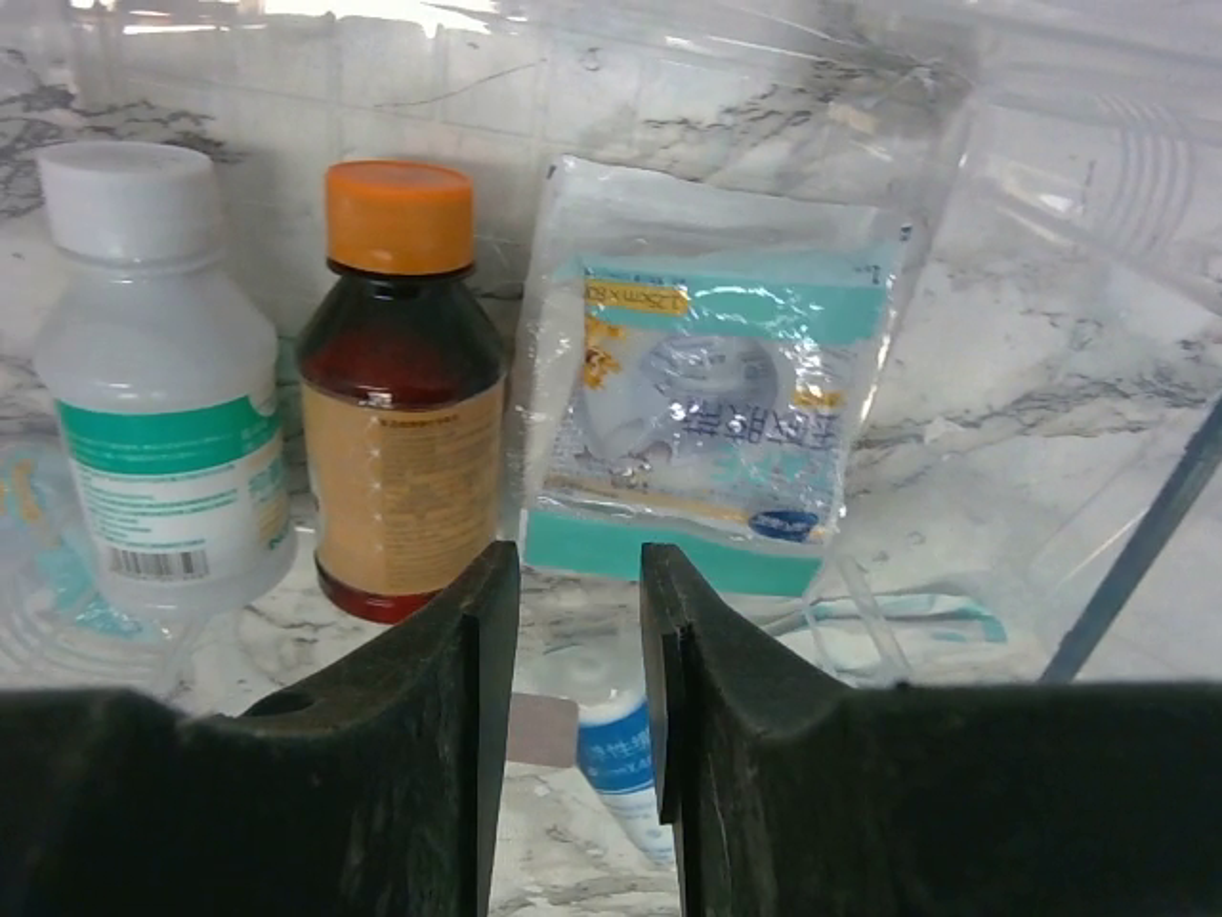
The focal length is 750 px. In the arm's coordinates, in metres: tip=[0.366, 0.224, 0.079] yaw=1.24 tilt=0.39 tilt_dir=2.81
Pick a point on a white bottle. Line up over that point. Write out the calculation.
White bottle: at (155, 358)
Where the gripper would land: (582, 469)
Gap right in the image ~ -0.083 m
Gap up in the image ~ 0.036 m
Image right, in the arm's axes = (cos(yaw), sin(yaw)) = (cos(1.24), sin(1.24)) = (0.325, 0.946)
Image up, in the arm's axes = (-sin(yaw), cos(yaw)) = (-0.946, 0.325)
Move = gap right * image right + gap up * image up = -0.083 * (0.325, 0.946) + 0.036 * (-0.946, 0.325) = (-0.061, -0.067) m
Goal = tip + move = (0.366, 0.224) + (-0.061, -0.067) = (0.305, 0.157) m
Length of the move = sqrt((-0.061)**2 + (-0.067)**2) = 0.091 m
Lined up before moving (within 0.02 m)? 0.091 >= 0.02, so no
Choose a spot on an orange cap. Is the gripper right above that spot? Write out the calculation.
Orange cap: at (401, 218)
Where the gripper would land: (582, 469)
Gap right in the image ~ -0.032 m
Gap up in the image ~ 0.061 m
Image right, in the arm's axes = (cos(yaw), sin(yaw)) = (cos(1.24), sin(1.24)) = (0.325, 0.946)
Image up, in the arm's axes = (-sin(yaw), cos(yaw)) = (-0.946, 0.325)
Move = gap right * image right + gap up * image up = -0.032 * (0.325, 0.946) + 0.061 * (-0.946, 0.325) = (-0.068, -0.010) m
Goal = tip + move = (0.366, 0.224) + (-0.068, -0.010) = (0.298, 0.214) m
Length of the move = sqrt((-0.068)**2 + (-0.010)**2) = 0.069 m
Lined up (within 0.02 m)? 0.069 >= 0.02, so no
